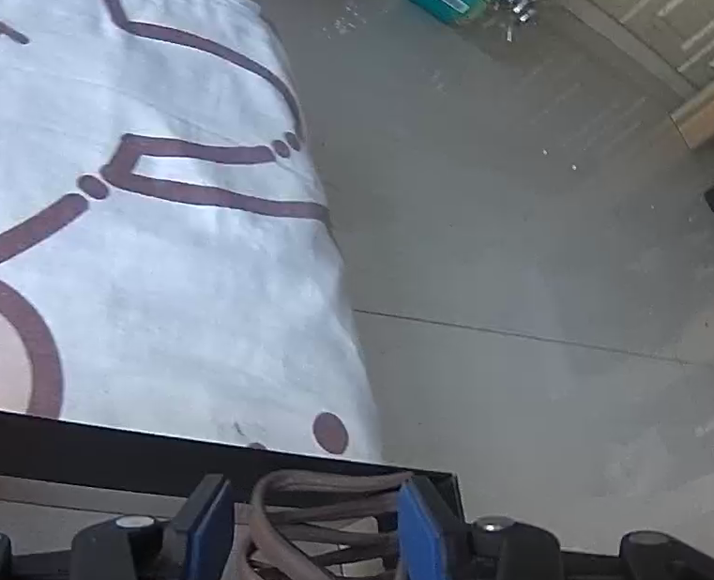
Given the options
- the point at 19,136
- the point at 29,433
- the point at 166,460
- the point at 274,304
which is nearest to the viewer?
the point at 29,433

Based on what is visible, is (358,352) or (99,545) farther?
(358,352)

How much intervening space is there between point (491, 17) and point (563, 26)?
1.871 feet

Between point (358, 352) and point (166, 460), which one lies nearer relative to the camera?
point (166, 460)

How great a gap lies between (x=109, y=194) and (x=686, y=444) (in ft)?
2.859

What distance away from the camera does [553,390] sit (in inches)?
29.19

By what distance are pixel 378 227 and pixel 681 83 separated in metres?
1.686

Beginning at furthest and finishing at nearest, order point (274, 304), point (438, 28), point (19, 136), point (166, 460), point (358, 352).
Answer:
point (438, 28), point (358, 352), point (274, 304), point (19, 136), point (166, 460)

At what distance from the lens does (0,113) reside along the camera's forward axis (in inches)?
10.70

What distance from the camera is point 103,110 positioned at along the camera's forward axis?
0.311 m

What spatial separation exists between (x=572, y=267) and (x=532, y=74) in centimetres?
46.0

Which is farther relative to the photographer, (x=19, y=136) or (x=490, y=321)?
(x=490, y=321)

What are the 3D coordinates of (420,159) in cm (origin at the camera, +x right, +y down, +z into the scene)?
(7.5, -15.3, 80.6)

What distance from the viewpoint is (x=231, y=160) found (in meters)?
0.346

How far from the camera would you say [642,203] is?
4.045 feet

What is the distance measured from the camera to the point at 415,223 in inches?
28.86

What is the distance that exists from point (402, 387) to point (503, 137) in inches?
20.25

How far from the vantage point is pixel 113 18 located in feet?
1.142

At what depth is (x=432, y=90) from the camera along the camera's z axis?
91.6 cm

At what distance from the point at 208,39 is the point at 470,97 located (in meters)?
0.658

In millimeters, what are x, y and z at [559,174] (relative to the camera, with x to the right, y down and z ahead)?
(313, -180, 1040)

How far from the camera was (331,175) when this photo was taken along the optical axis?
0.685 m

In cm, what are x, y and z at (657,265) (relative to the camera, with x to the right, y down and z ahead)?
(51.9, -4.7, 113.1)
